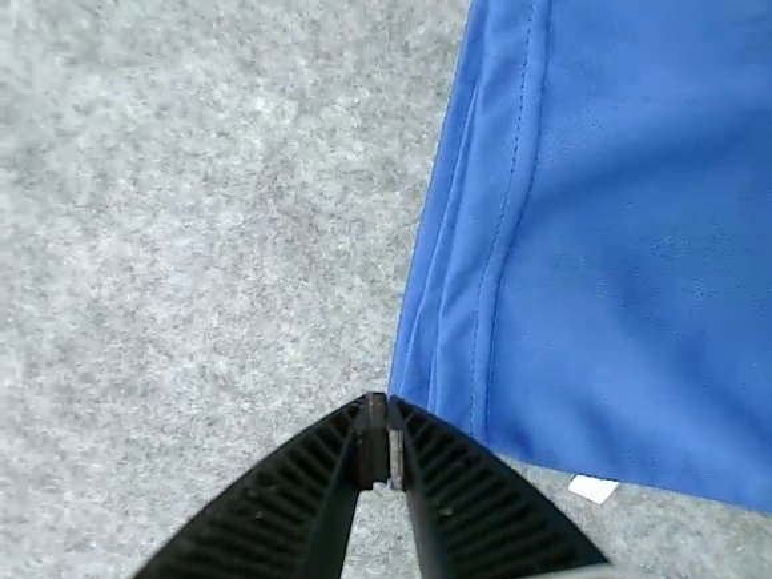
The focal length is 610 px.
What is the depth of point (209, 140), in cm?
18.2
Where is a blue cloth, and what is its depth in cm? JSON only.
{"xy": [628, 305], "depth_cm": 18.4}
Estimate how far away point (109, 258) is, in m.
0.19
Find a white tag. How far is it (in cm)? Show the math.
Pixel: (592, 489)
Edge pixels: (568, 485), (612, 493)
Span in pixels = sqrt((612 - 568)**2 + (493 - 485)**2) = 45 px
True span ~ 1.5 cm
Depth = focal length * true span / span in pixels = 610 * 1.5 / 45 = 20.3 cm
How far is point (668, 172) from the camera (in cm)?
17.4
